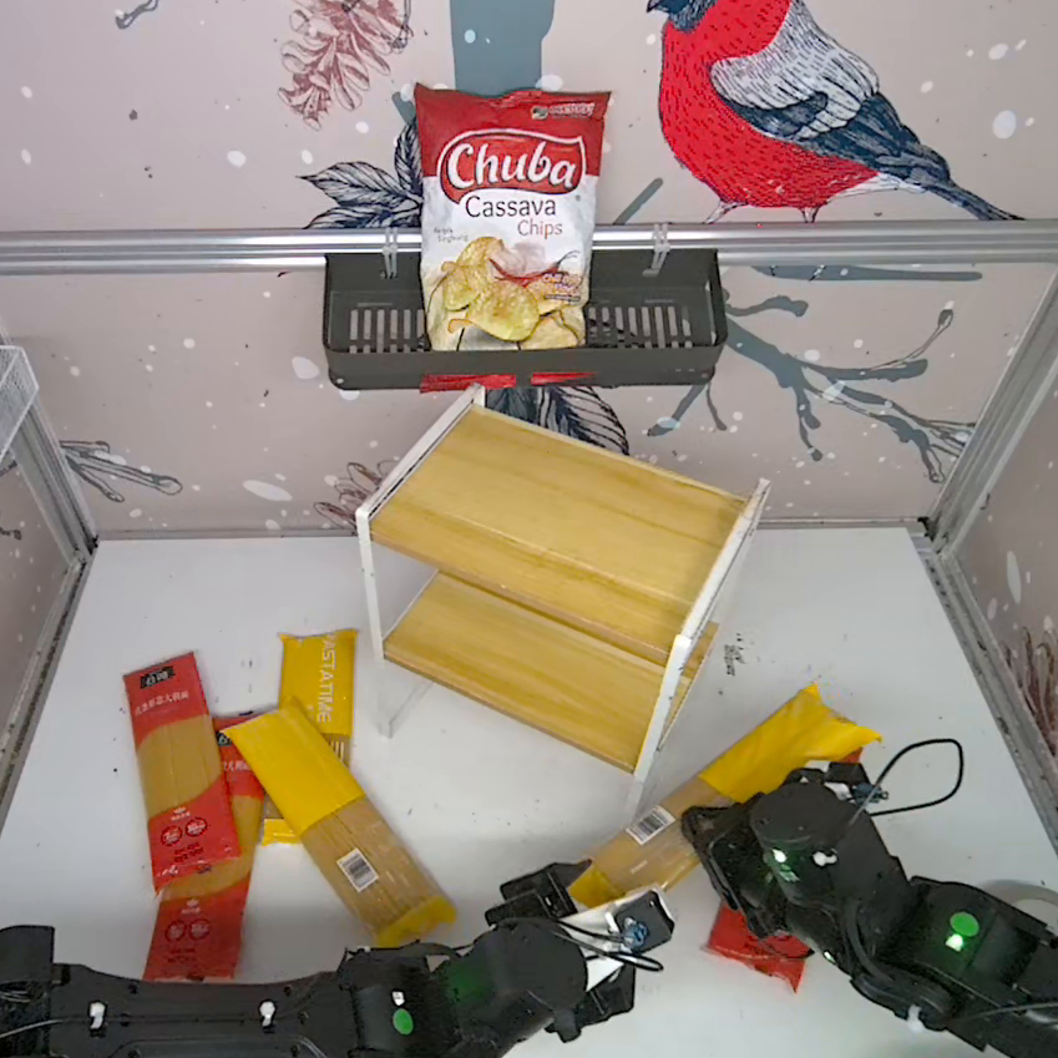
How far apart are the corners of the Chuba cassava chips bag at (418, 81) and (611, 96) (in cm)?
18.3
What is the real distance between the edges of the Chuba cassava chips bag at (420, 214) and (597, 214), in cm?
17.1
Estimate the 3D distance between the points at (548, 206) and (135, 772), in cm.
72.5
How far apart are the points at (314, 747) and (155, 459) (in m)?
0.48
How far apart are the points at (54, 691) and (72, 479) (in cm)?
30.0
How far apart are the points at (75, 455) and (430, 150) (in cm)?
61.9
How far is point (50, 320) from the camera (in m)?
1.03
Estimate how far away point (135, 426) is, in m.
1.14
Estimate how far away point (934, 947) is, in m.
0.54
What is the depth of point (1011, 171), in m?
0.90
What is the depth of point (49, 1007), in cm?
45.3
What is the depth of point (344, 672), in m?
1.08
